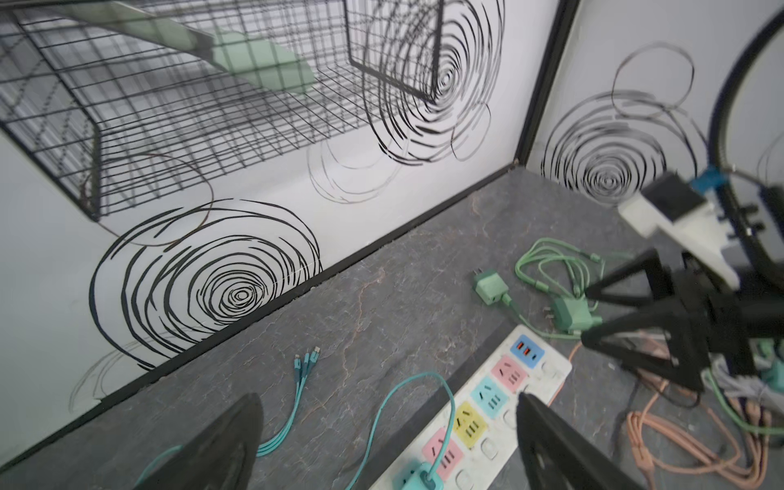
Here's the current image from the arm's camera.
Operator: The white power strip is how far from the camera in cm? Round it. Digits only.
Robot: 36
Operator: For alignment with the white power strip, would you move the gripper left or right?
Robot: right
